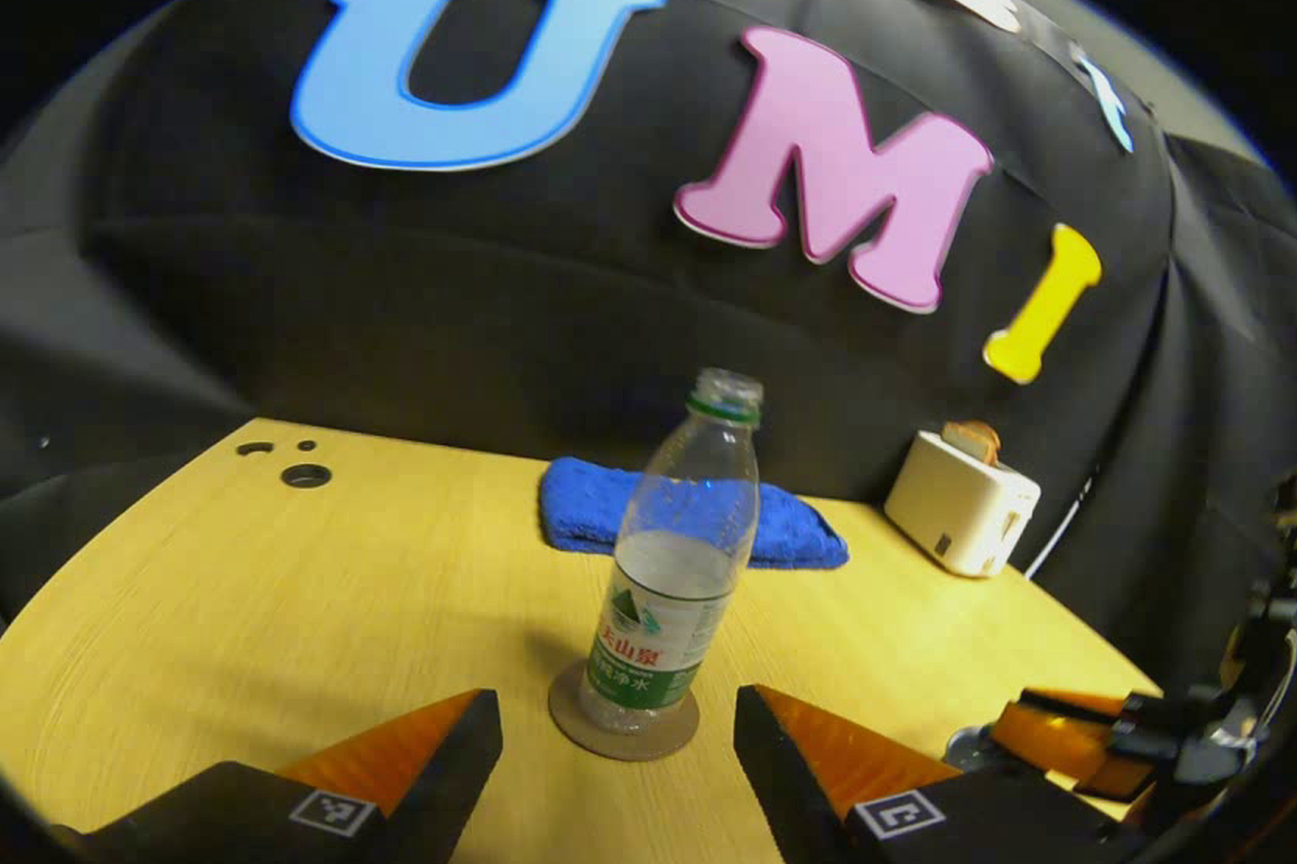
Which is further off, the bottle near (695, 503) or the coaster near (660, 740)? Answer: coaster
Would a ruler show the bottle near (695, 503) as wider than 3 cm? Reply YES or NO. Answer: YES
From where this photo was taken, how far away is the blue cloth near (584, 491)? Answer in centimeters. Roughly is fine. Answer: 50
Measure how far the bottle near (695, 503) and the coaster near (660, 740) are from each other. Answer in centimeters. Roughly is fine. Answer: 17
